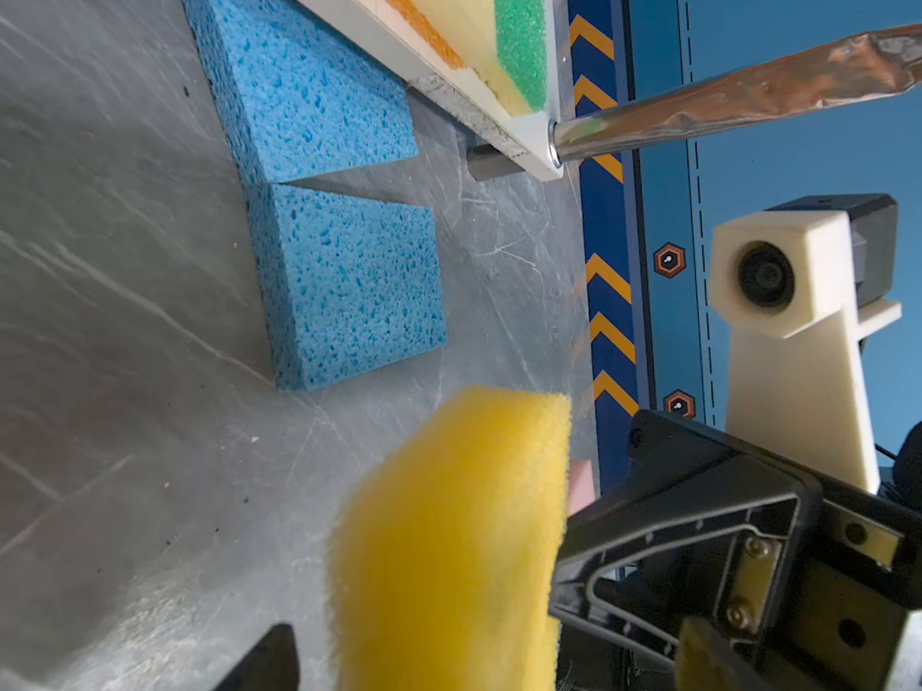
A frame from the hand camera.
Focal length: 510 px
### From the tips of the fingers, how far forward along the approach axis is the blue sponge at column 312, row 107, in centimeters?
About 18.1 cm.

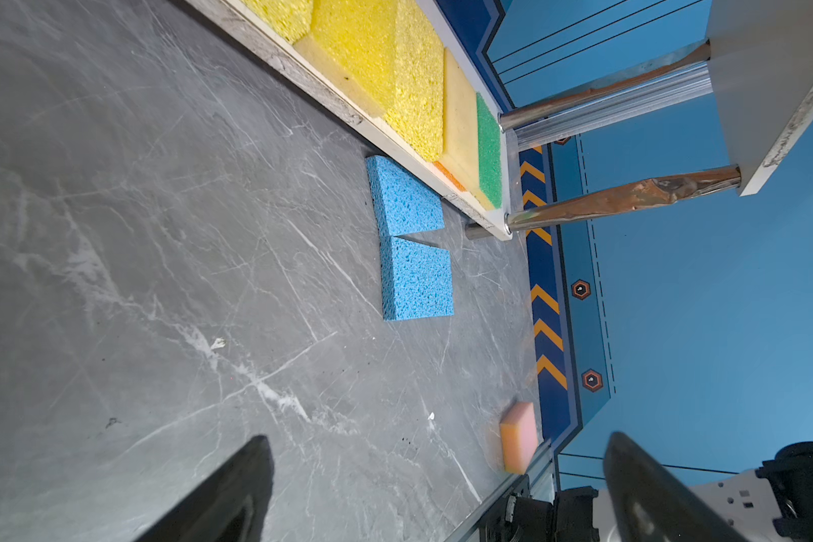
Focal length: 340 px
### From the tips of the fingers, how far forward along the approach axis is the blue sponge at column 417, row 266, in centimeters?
About 26.3 cm.

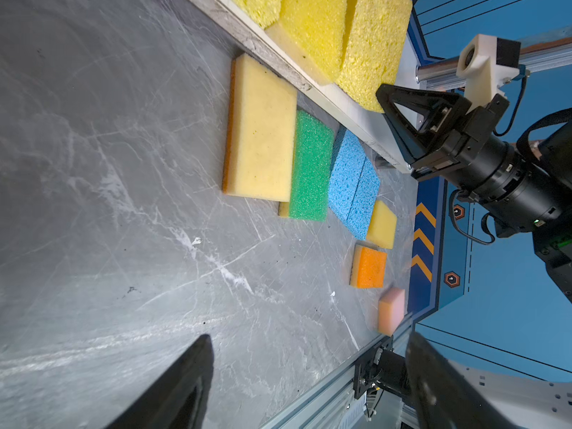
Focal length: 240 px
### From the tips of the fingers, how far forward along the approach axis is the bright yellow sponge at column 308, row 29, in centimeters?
About 14.8 cm.

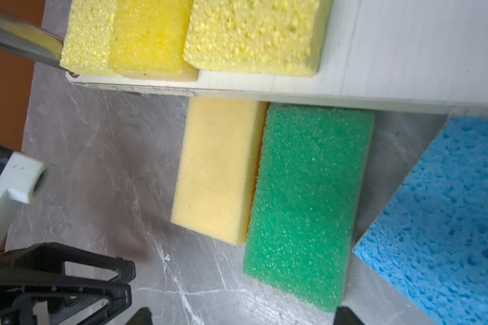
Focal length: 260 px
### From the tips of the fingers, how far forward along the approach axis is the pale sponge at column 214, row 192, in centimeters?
About 11.9 cm.

